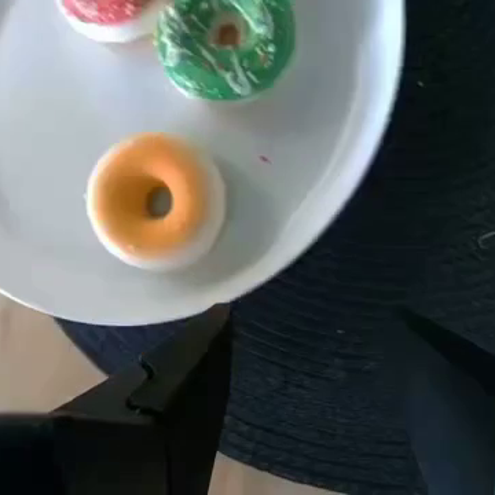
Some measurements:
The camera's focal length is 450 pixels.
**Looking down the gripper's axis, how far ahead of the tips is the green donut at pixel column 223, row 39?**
6.9 centimeters.

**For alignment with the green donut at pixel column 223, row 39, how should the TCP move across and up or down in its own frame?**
Left 2.8 centimeters, then up 7.2 centimeters.

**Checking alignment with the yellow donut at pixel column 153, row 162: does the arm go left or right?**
Left.

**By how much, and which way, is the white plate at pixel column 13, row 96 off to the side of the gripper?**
Left 11.9 centimeters.

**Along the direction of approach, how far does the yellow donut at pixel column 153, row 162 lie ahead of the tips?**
5.9 centimeters.

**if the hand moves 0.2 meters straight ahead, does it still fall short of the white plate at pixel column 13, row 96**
No.

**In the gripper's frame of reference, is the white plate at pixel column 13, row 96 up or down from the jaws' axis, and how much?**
Up 5.3 centimeters.

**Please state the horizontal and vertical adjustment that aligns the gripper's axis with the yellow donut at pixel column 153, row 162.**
Left 5.3 centimeters, then up 3.2 centimeters.

